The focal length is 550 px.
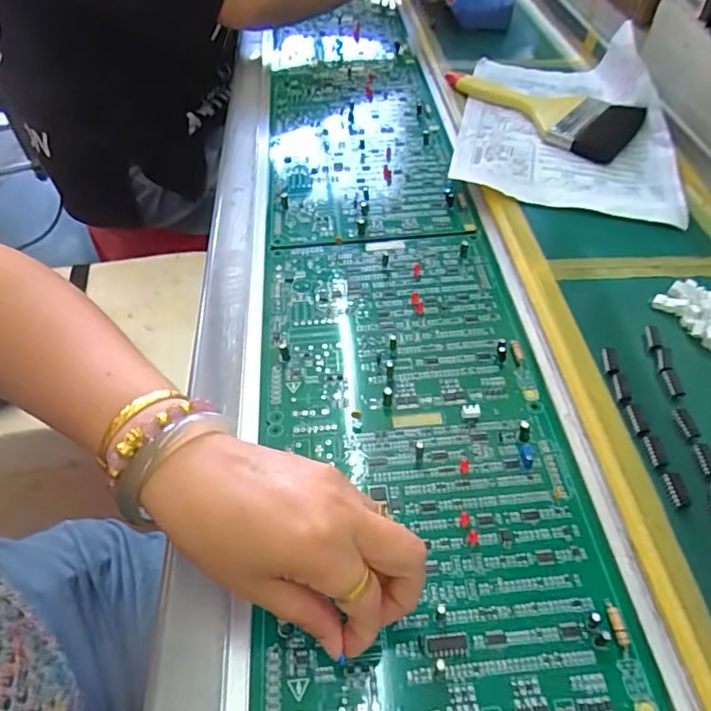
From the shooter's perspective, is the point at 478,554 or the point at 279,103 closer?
the point at 478,554

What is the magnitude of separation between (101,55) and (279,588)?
95.1 centimetres

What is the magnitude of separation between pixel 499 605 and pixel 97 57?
98.9 centimetres

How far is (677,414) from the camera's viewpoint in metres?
0.332

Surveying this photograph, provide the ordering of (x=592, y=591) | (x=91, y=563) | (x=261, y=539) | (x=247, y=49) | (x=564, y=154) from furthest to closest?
(x=247, y=49) > (x=564, y=154) > (x=91, y=563) > (x=592, y=591) > (x=261, y=539)

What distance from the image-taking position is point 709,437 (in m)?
0.321

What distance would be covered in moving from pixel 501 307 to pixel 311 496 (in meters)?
0.241

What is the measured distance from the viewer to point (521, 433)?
342mm

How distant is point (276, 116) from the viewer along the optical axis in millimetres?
642

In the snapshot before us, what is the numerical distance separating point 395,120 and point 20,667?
58.0 cm

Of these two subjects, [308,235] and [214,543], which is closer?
[214,543]

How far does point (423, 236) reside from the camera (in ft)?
1.565

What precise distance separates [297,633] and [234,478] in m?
0.097

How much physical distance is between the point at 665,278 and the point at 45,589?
50.6 centimetres

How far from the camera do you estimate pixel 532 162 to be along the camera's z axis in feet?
1.701

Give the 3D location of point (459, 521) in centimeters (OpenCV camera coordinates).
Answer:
(5.8, 9.3, 30.8)

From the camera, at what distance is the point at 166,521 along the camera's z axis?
0.237 meters

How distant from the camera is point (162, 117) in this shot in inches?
36.74

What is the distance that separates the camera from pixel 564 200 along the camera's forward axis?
0.478m

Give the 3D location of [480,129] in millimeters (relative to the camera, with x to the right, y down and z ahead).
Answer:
(126, -228, 553)

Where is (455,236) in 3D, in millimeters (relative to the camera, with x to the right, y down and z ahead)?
(86, -102, 474)

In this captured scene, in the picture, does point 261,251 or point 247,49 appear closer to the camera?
point 261,251

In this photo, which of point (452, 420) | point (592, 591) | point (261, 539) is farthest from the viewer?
point (452, 420)
